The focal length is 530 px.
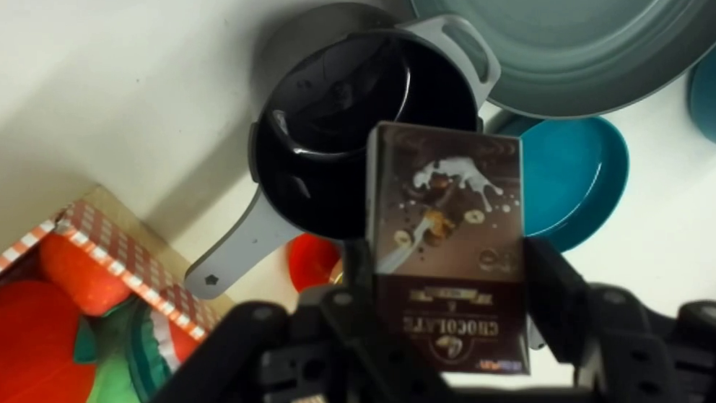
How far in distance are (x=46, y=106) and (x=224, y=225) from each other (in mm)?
126

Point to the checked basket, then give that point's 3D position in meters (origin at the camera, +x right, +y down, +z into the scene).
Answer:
[136,263], at (-0.110, 0.030, 0.258)

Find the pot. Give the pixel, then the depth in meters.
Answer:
(349, 100), 0.338 meters

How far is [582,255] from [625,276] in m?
0.060

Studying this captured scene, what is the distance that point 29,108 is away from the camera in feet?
0.947

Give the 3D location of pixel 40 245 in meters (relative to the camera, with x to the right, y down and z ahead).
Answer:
(-0.174, 0.024, 0.285)

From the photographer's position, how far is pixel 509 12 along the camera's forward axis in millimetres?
337

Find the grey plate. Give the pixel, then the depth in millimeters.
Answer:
(591, 20), 354 millimeters

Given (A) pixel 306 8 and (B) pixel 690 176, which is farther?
(B) pixel 690 176

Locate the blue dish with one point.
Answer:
[562,172]

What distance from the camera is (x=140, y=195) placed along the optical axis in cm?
32.9

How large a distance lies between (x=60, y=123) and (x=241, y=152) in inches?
4.07

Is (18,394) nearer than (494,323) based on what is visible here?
No

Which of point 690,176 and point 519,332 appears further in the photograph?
point 690,176

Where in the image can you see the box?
(447, 216)

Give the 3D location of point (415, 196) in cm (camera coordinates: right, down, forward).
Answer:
(1.6, -0.2, 15.3)

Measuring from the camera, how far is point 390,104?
0.345 metres

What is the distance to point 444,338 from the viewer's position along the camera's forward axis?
0.473ft

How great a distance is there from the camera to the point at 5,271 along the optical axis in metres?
0.282

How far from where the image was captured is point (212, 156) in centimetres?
33.1

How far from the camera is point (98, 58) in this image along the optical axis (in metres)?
0.288

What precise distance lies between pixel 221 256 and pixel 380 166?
16.0cm
